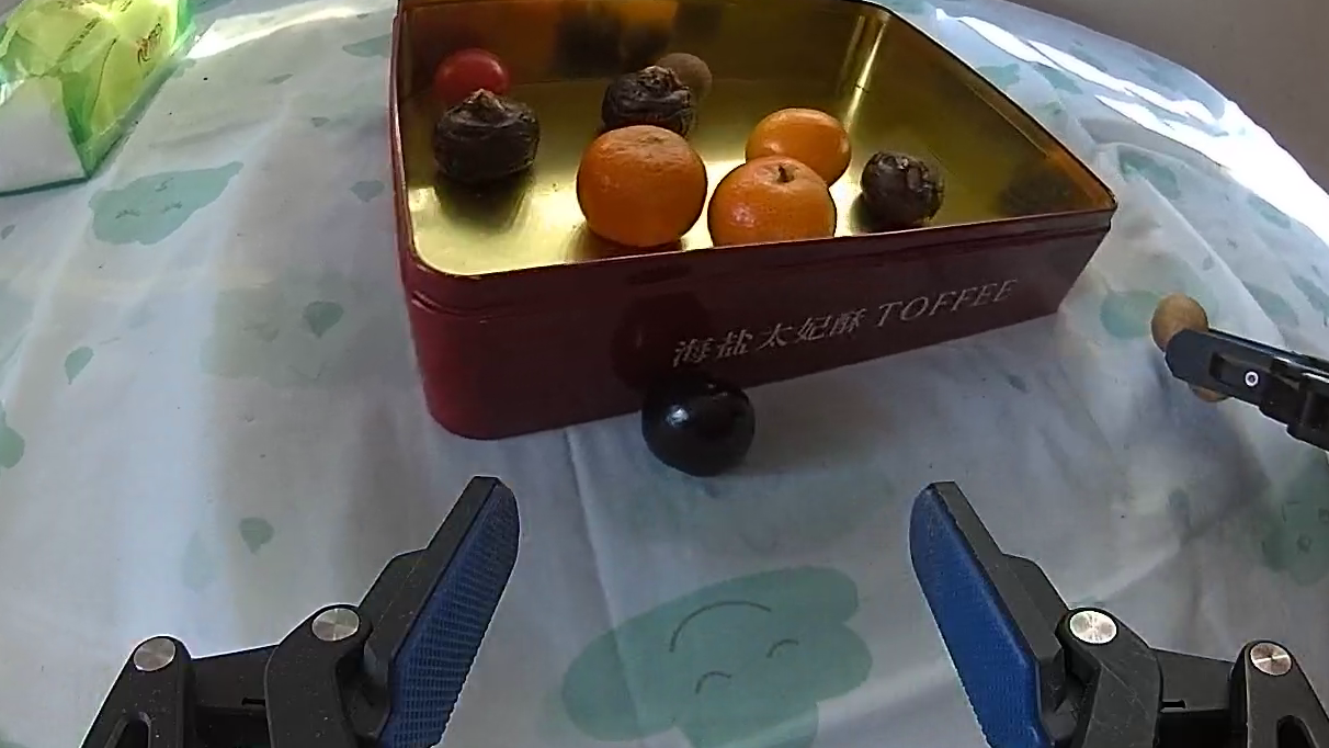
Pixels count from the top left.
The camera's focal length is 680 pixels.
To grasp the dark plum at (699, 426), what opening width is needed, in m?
0.03 metres
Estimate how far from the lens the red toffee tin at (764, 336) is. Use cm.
17 centimetres
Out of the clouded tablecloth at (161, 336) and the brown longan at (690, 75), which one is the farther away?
the brown longan
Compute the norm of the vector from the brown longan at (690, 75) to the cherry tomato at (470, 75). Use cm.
9 centimetres
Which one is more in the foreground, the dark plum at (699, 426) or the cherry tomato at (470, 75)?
the dark plum
